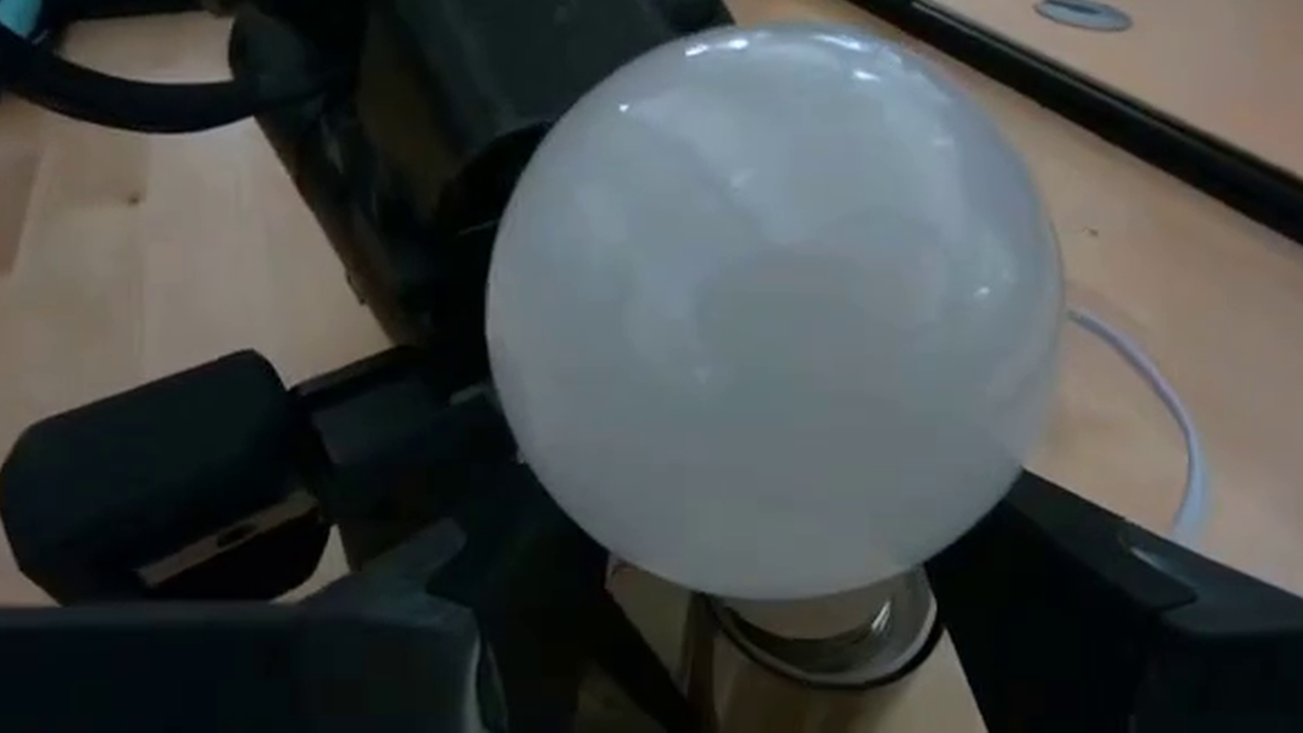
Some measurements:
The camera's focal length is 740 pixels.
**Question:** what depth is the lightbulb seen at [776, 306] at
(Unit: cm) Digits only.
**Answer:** 6.6

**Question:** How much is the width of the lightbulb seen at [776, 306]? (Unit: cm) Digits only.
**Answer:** 5.8

